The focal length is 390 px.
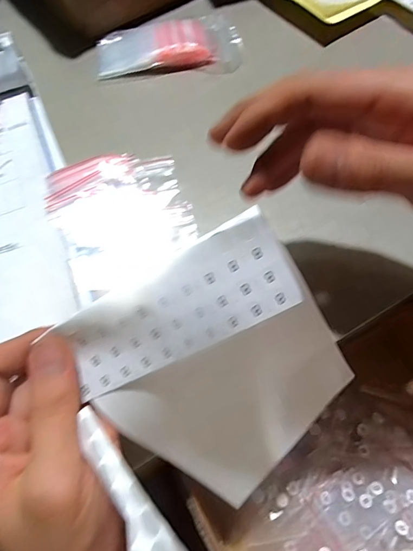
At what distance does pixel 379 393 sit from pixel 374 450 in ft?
0.170

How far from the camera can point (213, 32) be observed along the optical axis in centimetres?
39.6

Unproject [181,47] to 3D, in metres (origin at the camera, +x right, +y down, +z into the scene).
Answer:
(-0.024, -0.222, 0.380)

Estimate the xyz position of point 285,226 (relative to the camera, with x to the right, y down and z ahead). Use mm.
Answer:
(61, -38, 300)

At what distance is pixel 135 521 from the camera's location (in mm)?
154

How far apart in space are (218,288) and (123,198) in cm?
16.8

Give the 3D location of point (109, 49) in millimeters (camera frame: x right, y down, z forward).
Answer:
(-101, -235, 406)

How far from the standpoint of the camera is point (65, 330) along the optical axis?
18.9 cm

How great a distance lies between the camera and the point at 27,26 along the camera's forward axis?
0.435 meters

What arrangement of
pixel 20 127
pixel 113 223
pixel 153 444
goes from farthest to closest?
pixel 20 127, pixel 113 223, pixel 153 444

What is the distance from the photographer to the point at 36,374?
7.34 inches

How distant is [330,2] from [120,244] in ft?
1.083

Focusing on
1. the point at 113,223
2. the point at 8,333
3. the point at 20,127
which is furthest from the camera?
the point at 20,127

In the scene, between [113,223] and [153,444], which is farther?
[113,223]

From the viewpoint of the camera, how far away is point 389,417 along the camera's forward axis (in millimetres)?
362

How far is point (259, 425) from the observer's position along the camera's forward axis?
0.850ft

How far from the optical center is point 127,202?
12.29 inches

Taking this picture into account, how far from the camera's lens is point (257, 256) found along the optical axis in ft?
0.572

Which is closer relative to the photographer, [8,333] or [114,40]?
[8,333]

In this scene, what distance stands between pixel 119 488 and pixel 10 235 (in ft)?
0.718

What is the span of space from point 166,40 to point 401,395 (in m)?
0.412

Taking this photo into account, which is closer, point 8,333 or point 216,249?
point 216,249
